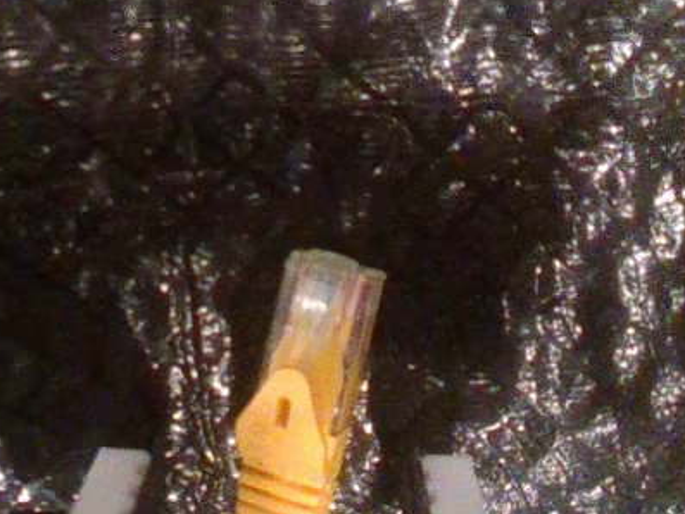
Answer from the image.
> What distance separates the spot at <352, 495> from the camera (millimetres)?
about 148 mm
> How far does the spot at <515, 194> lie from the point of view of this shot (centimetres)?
about 13.0 cm
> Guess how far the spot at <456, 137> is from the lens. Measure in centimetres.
about 12.6 cm
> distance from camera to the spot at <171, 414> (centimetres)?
about 13.8 cm
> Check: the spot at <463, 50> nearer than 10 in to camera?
yep
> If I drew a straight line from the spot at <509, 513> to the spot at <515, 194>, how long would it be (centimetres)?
about 5.1 cm
